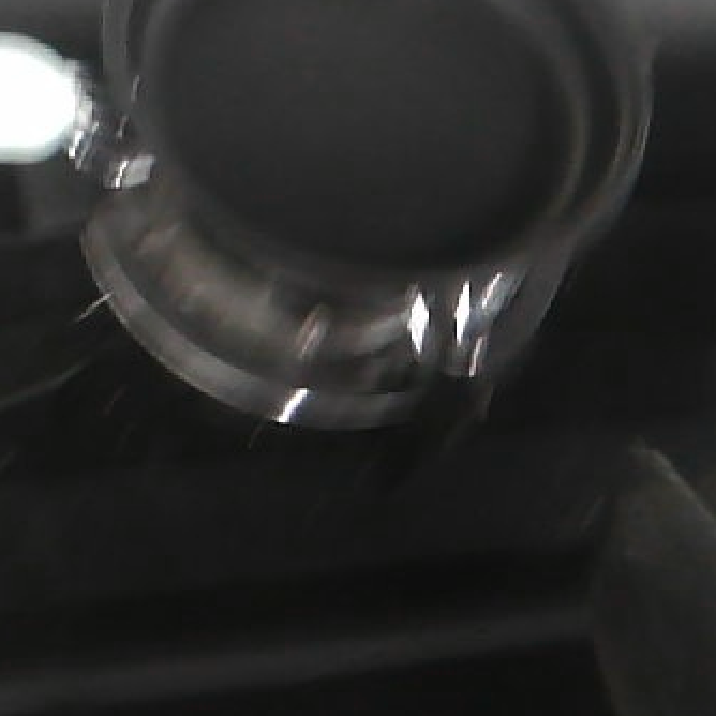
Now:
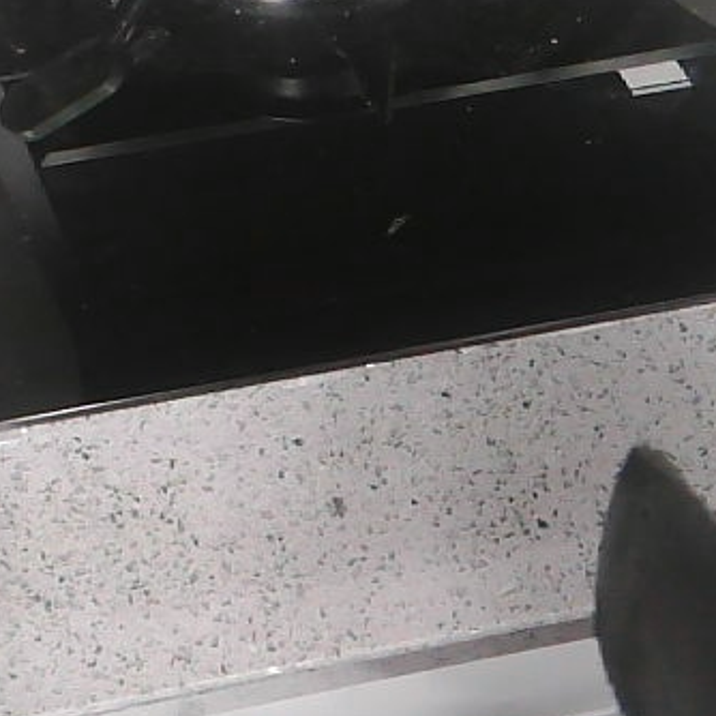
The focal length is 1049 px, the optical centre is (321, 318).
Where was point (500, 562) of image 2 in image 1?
out of view
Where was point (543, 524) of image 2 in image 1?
out of view
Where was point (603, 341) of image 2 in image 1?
out of view
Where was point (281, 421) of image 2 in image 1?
out of view
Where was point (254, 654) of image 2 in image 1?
out of view
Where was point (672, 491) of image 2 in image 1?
on the gripper
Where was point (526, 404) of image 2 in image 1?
out of view
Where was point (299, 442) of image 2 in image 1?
out of view
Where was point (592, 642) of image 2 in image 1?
out of view
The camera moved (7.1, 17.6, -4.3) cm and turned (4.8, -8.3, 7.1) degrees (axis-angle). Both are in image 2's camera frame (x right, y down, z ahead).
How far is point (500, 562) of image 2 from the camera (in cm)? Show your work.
In image 1: out of view, so can't triangulate
Estimated depth ≈ 29.5 cm
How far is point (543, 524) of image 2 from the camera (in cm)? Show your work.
In image 1: out of view, so can't triangulate
Estimated depth ≈ 30.0 cm
